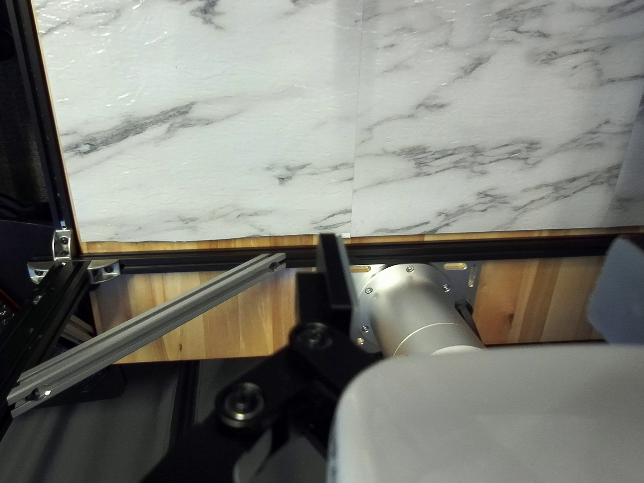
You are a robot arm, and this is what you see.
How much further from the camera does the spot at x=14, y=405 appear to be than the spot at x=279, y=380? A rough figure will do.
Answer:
Approximately 23 centimetres.
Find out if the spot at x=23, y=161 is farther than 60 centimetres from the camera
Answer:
Yes.
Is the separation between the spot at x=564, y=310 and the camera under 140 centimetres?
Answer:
Yes.
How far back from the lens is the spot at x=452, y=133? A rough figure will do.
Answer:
Approximately 52 centimetres.
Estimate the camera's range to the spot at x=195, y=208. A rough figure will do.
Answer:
Approximately 51 centimetres.
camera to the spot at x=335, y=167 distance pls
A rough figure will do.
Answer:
Approximately 52 centimetres.
